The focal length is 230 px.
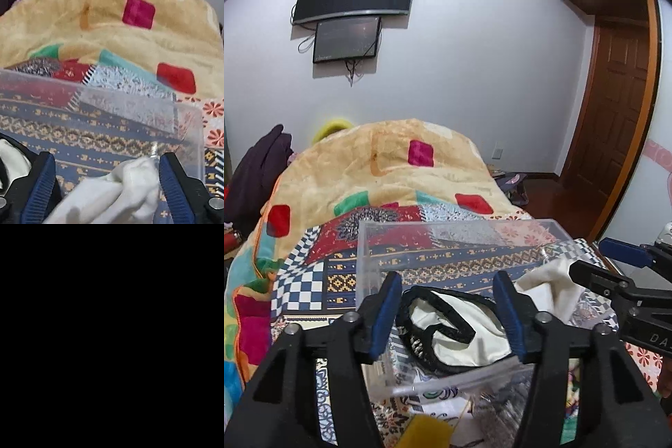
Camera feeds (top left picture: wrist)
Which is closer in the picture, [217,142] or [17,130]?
[17,130]

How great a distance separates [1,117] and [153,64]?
0.352 metres

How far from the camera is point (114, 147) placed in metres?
0.266

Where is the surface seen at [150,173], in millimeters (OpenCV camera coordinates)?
(27, 44, 162)

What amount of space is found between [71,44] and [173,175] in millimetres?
469

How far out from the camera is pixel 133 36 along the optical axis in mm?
552

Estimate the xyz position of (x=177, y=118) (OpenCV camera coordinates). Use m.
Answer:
(0.065, 0.007, 0.228)

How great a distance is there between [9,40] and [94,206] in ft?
1.943

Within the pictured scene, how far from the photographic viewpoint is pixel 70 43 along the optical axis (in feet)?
1.706

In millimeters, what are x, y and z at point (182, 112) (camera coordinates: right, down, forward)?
(68, 1, 219)

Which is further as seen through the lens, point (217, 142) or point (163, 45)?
point (163, 45)

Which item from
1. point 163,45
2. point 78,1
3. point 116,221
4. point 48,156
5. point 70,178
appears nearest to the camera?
point 48,156

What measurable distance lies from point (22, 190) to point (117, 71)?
35.3 centimetres

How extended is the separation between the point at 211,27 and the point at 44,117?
1.907 feet

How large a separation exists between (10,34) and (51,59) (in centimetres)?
25.7

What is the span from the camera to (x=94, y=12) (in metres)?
0.606

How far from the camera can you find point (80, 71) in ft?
1.307

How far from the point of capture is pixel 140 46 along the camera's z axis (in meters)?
0.534

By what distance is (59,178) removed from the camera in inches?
9.10

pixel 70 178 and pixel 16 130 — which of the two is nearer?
pixel 70 178

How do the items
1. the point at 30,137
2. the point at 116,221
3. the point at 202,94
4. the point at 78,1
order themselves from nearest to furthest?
the point at 116,221, the point at 30,137, the point at 202,94, the point at 78,1

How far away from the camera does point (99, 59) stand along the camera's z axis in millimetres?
449

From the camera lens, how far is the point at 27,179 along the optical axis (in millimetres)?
92
